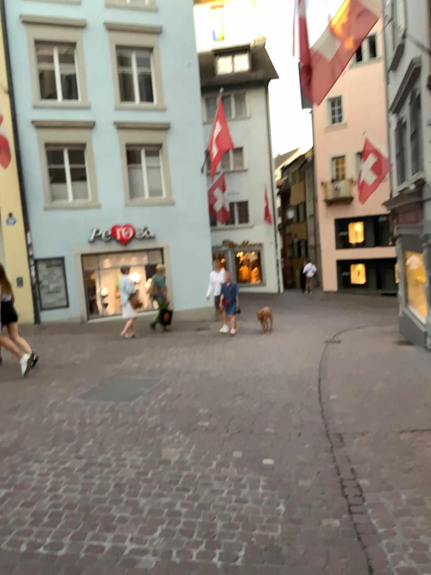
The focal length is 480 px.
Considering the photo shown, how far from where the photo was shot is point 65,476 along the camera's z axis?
3125 mm

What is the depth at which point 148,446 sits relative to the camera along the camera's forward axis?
3631 millimetres

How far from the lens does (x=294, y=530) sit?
2.53 metres

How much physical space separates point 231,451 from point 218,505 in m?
0.78

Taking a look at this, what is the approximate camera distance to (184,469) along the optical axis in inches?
128

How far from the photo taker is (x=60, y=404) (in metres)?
4.74

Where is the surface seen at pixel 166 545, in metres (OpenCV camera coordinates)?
(-0.24, 1.31, 2.39)

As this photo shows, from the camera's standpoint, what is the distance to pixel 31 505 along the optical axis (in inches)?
109

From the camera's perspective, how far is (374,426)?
4008 millimetres

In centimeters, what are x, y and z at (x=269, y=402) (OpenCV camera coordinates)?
(54, 120, 478)

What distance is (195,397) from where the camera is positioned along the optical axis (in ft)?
16.2

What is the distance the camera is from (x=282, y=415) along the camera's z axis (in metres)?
4.38

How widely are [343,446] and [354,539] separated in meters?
1.22

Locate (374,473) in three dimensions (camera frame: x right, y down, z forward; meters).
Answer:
(1.05, 1.26, 3.15)
